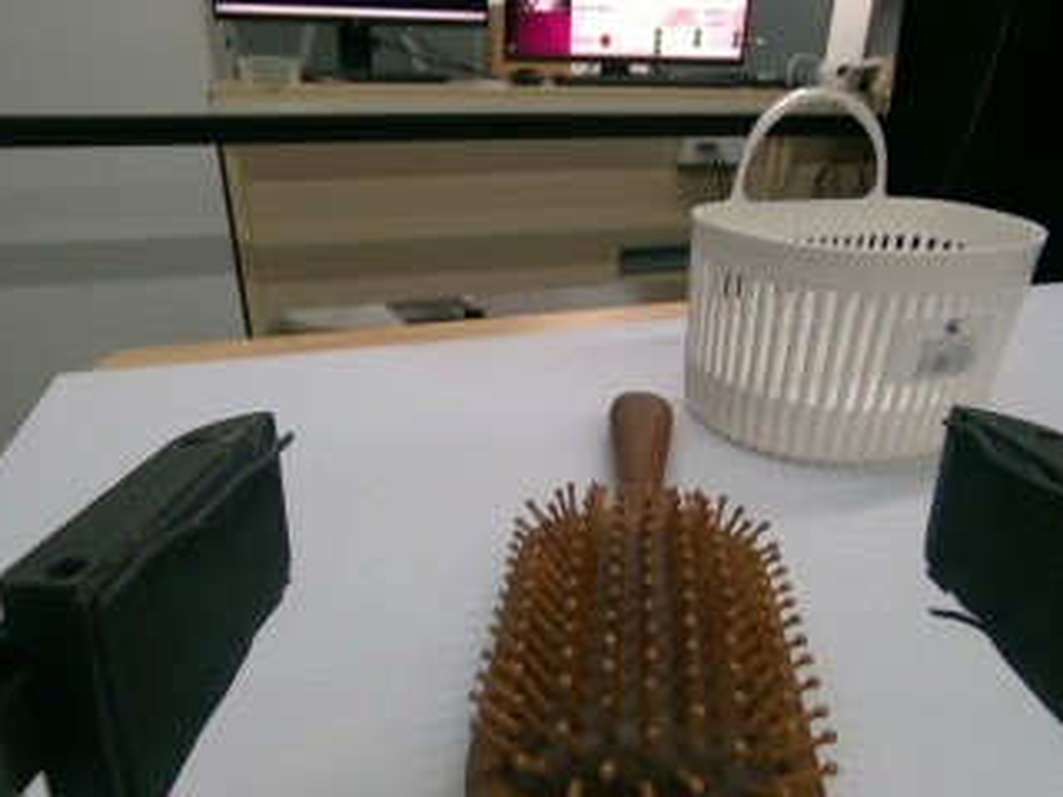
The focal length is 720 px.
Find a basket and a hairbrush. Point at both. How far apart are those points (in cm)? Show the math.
Basket: pixel (855, 323), depth ≈ 29.3 cm
Hairbrush: pixel (642, 639), depth ≈ 17.6 cm
Gap in the image plane ≈ 13.8 cm
Depth gap = 29.3 − 17.6 = 11.7 cm
Total distance = √(gap in the image plane² + depth gap²) = √(13.8² + 11.7²) = 18.1 cm
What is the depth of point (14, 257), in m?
1.241
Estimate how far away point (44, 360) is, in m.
1.323
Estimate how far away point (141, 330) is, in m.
1.351
